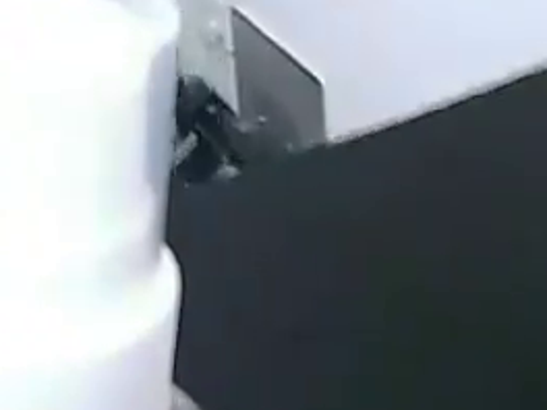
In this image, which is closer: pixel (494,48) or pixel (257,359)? pixel (257,359)
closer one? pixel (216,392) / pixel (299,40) pixel (216,392)
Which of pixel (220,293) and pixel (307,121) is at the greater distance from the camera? pixel (307,121)
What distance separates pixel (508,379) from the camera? 12.2 inches
